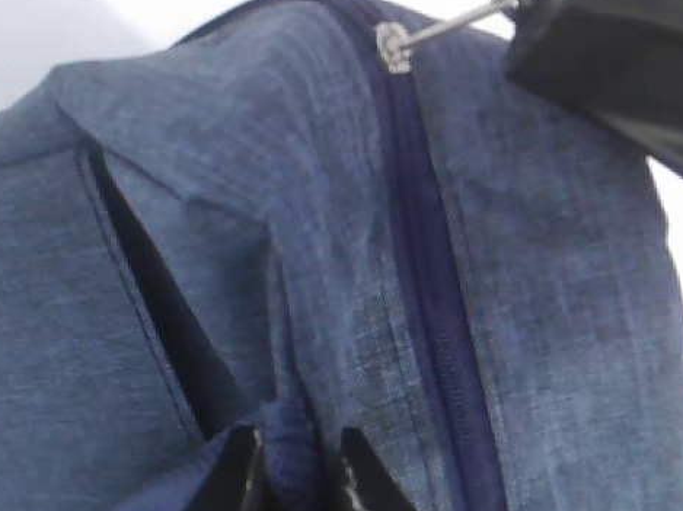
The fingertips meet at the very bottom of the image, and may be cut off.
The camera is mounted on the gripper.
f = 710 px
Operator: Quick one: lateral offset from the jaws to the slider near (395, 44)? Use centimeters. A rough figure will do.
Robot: It's 2 cm right.
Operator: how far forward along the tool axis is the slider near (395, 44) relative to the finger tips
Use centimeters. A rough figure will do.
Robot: Roughly 4 cm.
